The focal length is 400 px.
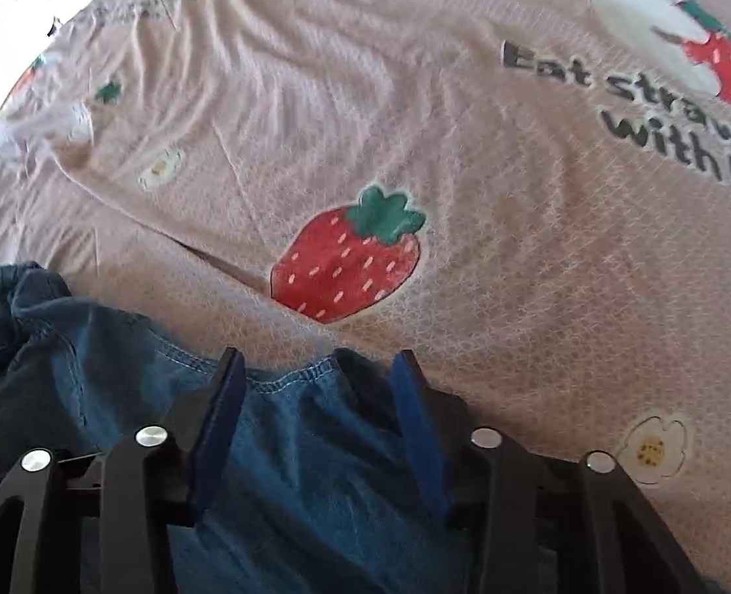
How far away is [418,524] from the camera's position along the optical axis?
0.106m

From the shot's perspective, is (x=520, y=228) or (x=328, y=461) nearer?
(x=328, y=461)

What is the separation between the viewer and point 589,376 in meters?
0.132

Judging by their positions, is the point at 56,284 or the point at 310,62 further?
the point at 310,62

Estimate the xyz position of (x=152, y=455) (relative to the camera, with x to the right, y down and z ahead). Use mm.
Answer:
(-39, 31, 65)

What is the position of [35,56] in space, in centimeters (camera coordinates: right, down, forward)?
(-108.4, -78.8, 81.2)

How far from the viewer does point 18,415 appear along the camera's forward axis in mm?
147

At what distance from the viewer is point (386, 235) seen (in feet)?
0.568

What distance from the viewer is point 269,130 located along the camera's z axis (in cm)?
21.3

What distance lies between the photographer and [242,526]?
11.8 cm

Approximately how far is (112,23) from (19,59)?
993 mm

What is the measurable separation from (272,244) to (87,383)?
0.366 ft

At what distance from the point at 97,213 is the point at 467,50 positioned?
265 millimetres

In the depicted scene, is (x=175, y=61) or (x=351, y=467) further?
(x=175, y=61)

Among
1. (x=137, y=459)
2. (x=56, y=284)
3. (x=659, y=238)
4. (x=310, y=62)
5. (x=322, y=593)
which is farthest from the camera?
(x=310, y=62)

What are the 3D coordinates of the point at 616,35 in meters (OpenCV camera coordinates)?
(0.158, -0.149, 0.168)

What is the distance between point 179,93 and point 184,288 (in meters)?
0.168

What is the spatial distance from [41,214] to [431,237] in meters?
0.310

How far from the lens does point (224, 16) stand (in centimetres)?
27.0

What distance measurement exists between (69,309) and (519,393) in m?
0.206

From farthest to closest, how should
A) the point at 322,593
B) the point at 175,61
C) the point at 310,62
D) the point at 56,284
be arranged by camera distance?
the point at 175,61, the point at 310,62, the point at 56,284, the point at 322,593

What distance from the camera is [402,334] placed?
158 mm

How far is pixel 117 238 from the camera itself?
217 mm
